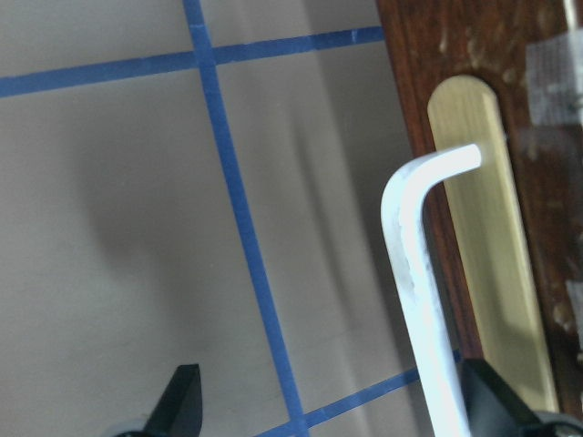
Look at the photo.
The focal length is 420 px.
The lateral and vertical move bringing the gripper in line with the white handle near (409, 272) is 0.9 inches right and 1.8 inches up.
